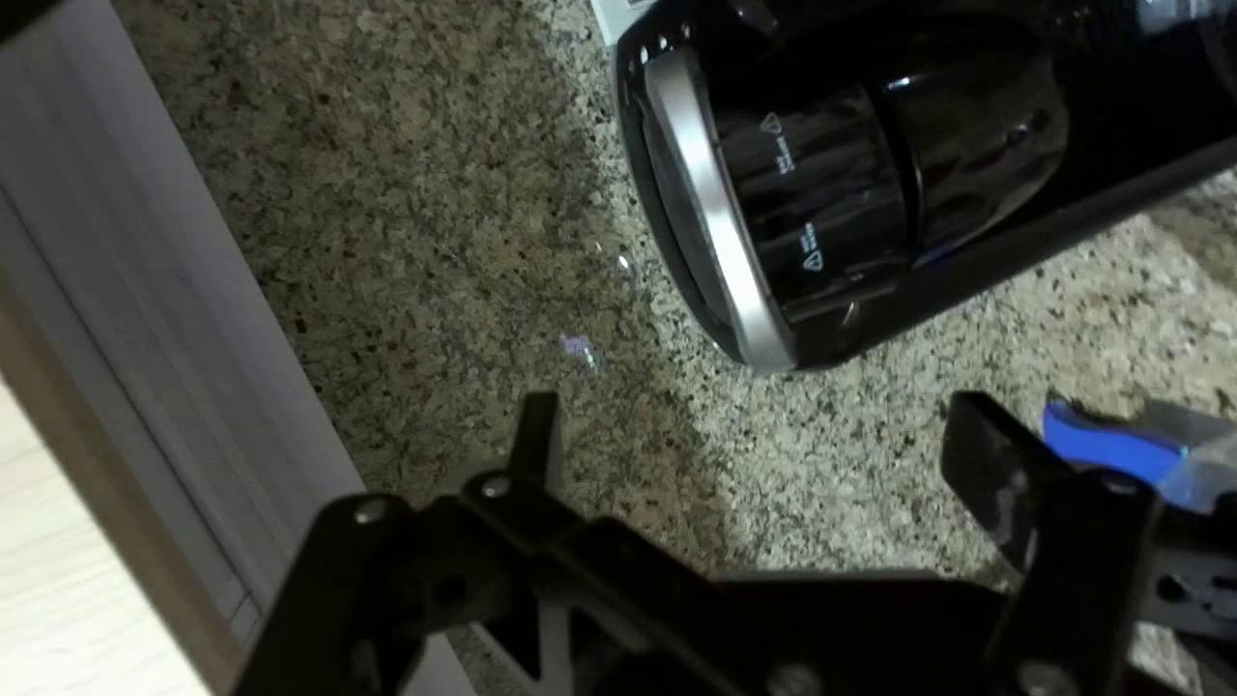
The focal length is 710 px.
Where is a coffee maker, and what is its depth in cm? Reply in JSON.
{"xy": [886, 146], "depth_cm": 24.0}
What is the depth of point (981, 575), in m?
0.715
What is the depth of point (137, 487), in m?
0.294
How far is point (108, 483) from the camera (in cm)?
27.7
